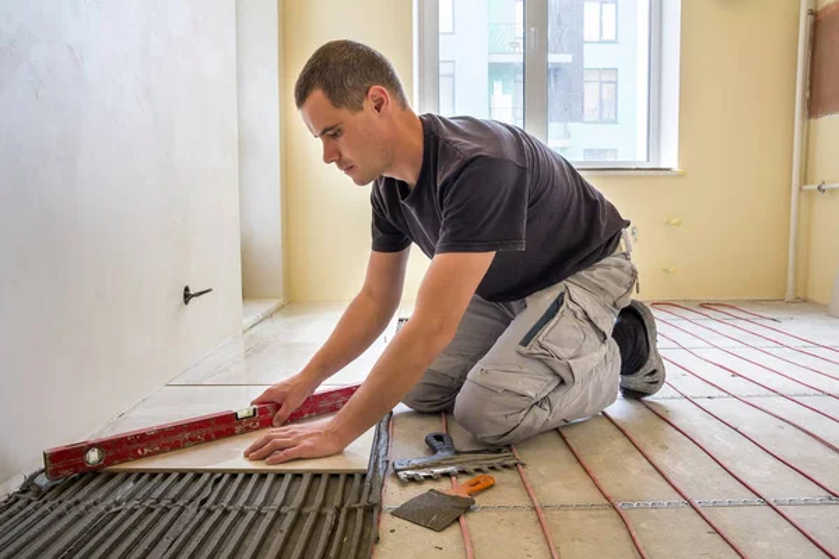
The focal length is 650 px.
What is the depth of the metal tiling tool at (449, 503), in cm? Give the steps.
Edges: (404, 520), (493, 476)
Real size parallel to the image plane: about 18.2 cm
Apparent size = sqrt((493 - 404)^2 + (520 - 476)^2) = 99 px
Depth = focal length * real size / apparent size = 650 * 18.2 / 99 = 119.5 cm
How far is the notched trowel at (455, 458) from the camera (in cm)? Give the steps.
Edges: (391, 469), (512, 451)
Real size parallel to the image plane: about 26.3 cm
Apparent size = sqrt((512 - 391)^2 + (469 - 451)^2) = 122 px
Depth = focal length * real size / apparent size = 650 * 26.3 / 122 = 140.1 cm
